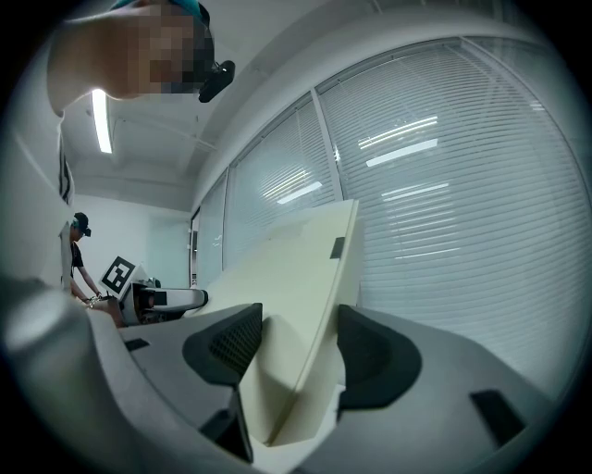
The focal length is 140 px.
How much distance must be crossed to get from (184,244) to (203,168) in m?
1.583

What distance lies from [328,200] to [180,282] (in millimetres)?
3115

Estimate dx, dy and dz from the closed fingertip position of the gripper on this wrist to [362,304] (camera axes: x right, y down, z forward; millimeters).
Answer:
(228, 180, 315)

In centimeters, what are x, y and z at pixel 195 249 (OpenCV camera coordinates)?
(-209.9, 29.4, 251.8)

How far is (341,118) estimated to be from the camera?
0.552 meters

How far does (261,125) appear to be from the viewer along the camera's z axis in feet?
3.288

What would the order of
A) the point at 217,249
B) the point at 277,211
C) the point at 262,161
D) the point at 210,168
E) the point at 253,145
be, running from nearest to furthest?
1. the point at 277,211
2. the point at 262,161
3. the point at 253,145
4. the point at 217,249
5. the point at 210,168

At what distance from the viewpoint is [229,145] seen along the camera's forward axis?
144.3cm

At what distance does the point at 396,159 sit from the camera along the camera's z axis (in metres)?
0.395

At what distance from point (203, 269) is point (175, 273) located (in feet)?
4.634

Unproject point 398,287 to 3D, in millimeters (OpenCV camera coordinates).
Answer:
(311, 160, 360)

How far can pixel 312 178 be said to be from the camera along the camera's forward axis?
62.7 cm

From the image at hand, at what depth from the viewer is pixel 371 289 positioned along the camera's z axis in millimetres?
413

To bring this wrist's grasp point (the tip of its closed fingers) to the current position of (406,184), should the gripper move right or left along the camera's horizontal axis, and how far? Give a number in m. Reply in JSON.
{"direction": "right", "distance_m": 0.363}

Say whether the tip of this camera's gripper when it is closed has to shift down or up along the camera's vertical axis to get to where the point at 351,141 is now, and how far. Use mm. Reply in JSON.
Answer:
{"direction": "up", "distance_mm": 459}

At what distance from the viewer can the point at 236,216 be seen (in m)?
1.066

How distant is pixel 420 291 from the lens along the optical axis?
1.030 ft

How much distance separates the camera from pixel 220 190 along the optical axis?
1437 millimetres

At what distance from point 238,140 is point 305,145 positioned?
3.543ft

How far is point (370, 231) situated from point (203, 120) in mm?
2596

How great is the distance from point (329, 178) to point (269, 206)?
39.4 cm

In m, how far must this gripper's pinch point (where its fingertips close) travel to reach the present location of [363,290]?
0.418

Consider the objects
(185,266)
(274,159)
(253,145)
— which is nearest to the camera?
(274,159)

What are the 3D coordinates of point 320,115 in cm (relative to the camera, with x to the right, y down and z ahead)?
(12.4, -63.3, 59.8)

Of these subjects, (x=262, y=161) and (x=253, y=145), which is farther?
(x=253, y=145)

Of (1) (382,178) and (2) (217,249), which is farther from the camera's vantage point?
(2) (217,249)

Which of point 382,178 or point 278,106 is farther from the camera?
point 278,106
